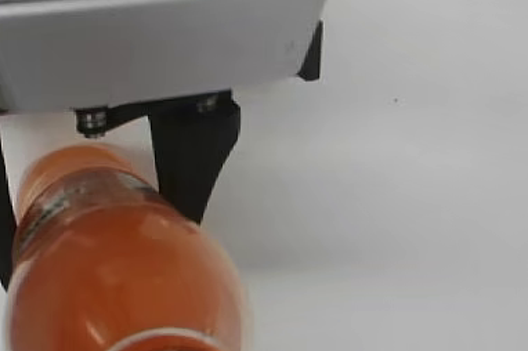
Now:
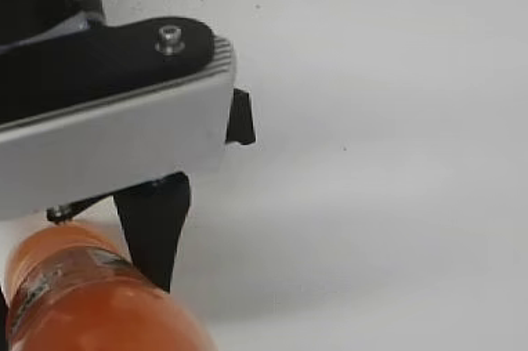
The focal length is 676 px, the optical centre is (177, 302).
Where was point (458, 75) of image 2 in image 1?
[522, 47]
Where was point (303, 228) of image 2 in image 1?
[331, 187]
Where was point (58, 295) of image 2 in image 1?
[79, 213]
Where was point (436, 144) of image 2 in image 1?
[485, 118]
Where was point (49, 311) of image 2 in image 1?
[66, 230]
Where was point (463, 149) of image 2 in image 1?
[512, 129]
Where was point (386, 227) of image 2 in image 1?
[417, 199]
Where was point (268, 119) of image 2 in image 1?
hidden
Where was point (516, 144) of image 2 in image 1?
out of view
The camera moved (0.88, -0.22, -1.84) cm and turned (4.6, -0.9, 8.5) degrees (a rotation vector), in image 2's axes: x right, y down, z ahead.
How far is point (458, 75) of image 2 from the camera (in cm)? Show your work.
In image 1: (522, 47)
Lens distortion: small
Without the rotation = (522, 47) rotated by (-4.6, 0.9, -8.5) degrees = (488, 58)
Parallax in x = 488 - 458 = 30 px
Pixels from centre = 488 - 177 = 311 px
Depth = (focal length * move right - pixels from centre * move ahead) / parallax = (676 * 0.88 - 311 * (-1.84)) / 30 = (594.88 - (-572.24)) / 30 = 1167.12 / 30 = 38.9 cm
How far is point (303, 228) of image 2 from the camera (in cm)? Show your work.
In image 1: (331, 187)
Lens distortion: small
Without the rotation = (331, 187) rotated by (-4.6, 0.9, -8.5) degrees = (326, 220)
Parallax in x = 326 - 303 = 23 px
Pixels from centre = 326 - 177 = 149 px
Depth = (focal length * move right - pixels from centre * move ahead) / parallax = (676 * 0.88 - 149 * (-1.84)) / 23 = (594.88 - (-274.16)) / 23 = 869.04 / 23 = 37.8 cm
